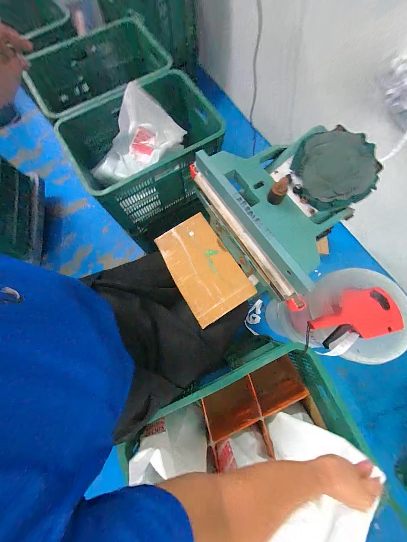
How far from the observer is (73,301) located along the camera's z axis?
0.25 meters

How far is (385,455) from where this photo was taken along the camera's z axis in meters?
0.93

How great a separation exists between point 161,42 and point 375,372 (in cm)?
177.4

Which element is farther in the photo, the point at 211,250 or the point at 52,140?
the point at 52,140

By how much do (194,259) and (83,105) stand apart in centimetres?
81.9

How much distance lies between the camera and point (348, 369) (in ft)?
3.78

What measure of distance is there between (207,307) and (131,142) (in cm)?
73.6

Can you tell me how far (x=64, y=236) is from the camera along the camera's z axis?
1182mm

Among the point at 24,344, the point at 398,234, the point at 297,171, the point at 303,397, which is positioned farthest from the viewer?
the point at 398,234

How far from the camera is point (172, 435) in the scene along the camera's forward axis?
51.9cm

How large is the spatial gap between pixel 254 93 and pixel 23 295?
1.21 metres

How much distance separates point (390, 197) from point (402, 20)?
2.087 feet

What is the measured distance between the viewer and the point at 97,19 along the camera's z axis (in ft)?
2.89

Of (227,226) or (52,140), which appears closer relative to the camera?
(227,226)

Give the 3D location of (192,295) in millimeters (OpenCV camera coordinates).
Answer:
(-29, 66, 502)

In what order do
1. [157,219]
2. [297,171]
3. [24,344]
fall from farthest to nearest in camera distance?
[157,219], [297,171], [24,344]

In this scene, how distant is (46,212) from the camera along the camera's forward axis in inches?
44.87

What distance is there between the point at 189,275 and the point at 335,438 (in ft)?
1.67

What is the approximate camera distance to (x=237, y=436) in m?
0.56

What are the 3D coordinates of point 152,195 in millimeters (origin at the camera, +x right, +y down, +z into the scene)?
(-193, -283, 716)

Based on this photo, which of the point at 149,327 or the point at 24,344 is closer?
the point at 24,344

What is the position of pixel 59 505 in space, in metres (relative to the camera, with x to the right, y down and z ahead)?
(-0.101, 0.164, 0.134)

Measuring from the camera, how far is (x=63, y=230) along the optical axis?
46.26 inches
